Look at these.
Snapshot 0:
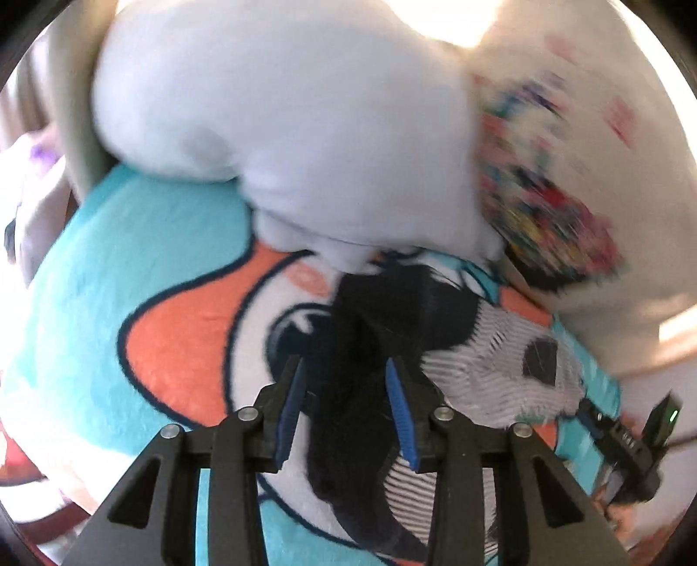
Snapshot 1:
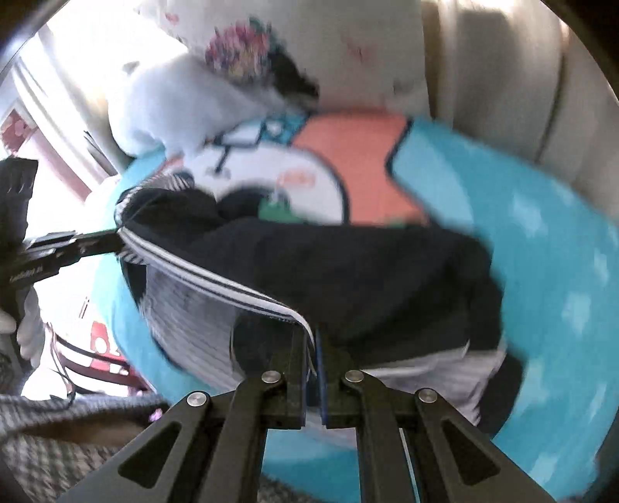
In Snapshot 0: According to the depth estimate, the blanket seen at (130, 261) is 15 cm from the camera.
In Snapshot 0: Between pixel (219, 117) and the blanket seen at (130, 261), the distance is 13 cm.
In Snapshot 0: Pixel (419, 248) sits 27 cm from the camera.
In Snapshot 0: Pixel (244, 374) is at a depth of 17 cm.
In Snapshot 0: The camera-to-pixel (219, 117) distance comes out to 12 cm.
